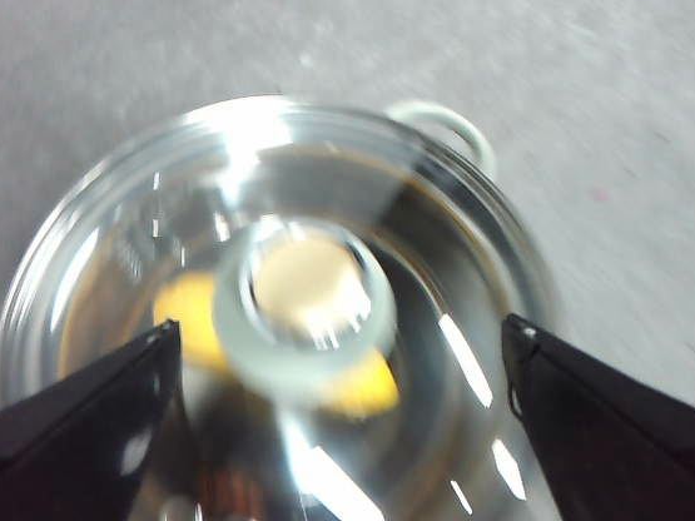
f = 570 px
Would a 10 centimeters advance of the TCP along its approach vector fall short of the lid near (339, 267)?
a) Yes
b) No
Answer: b)
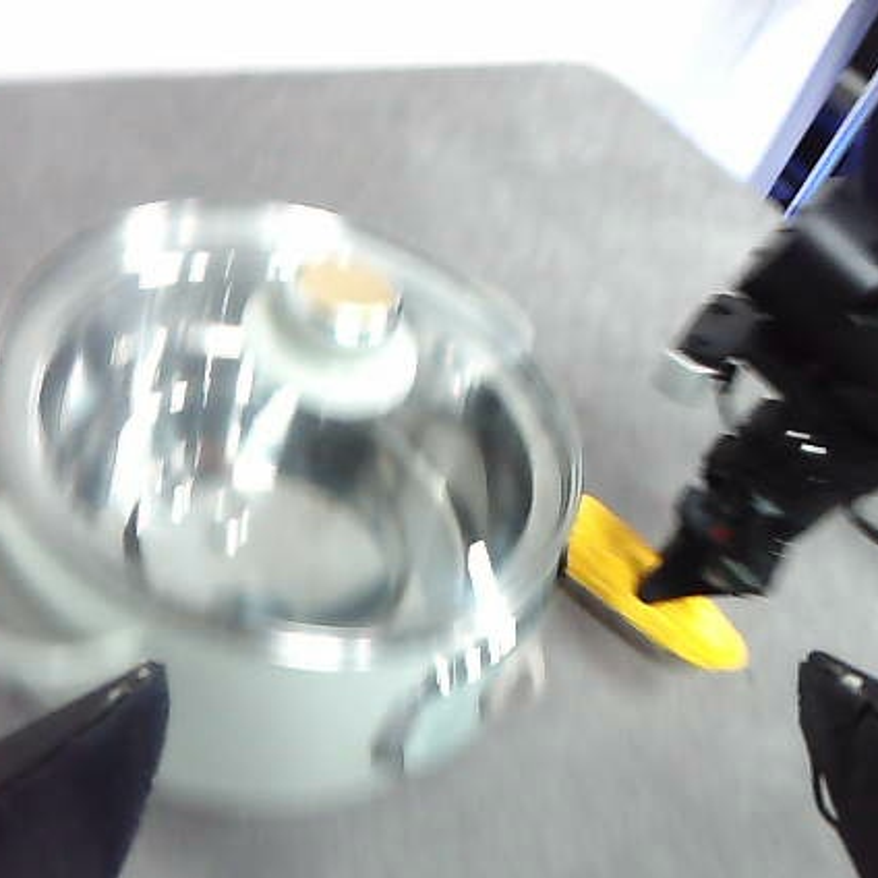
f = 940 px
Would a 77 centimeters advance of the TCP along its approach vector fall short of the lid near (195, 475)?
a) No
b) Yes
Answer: a)
